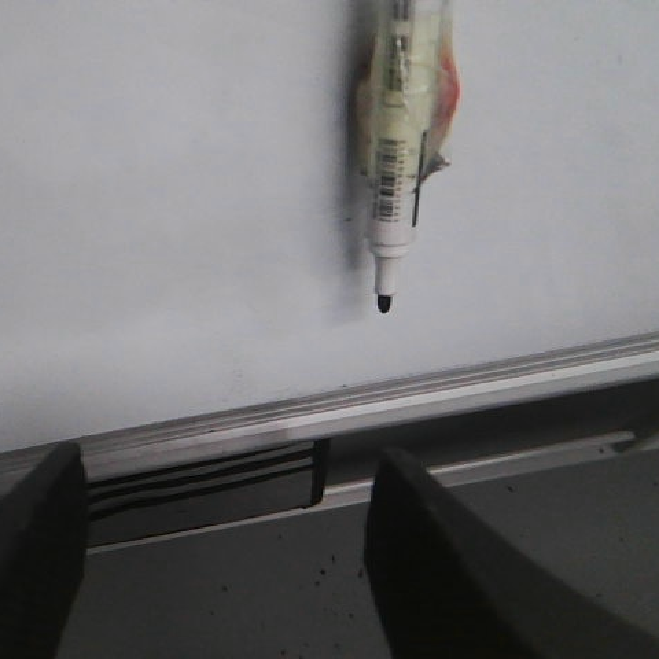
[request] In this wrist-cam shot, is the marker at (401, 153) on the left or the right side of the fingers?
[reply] right
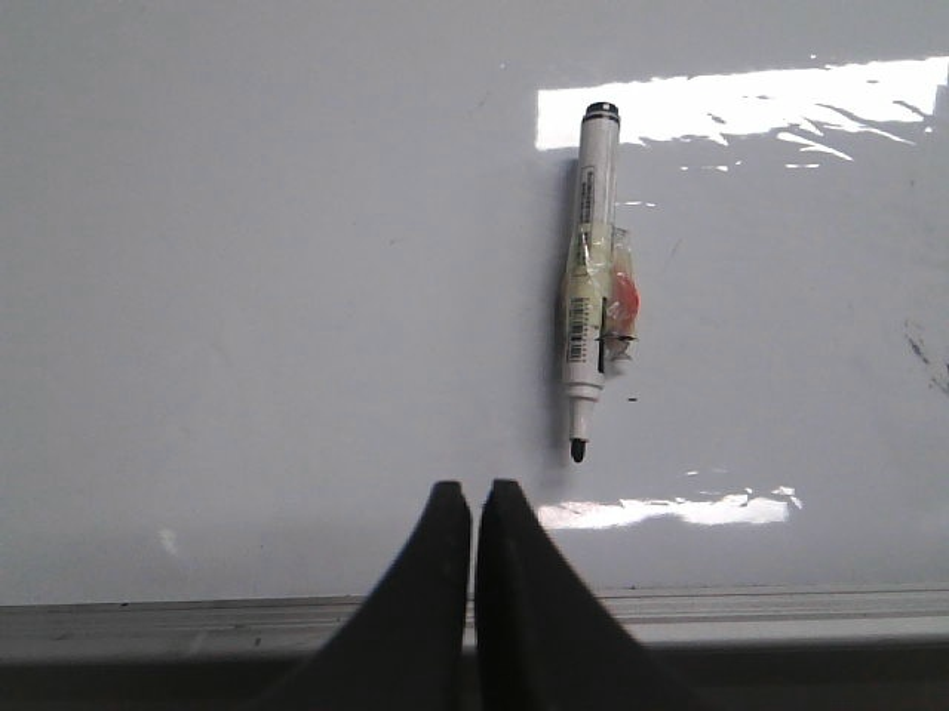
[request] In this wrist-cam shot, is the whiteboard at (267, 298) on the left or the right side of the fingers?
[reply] left
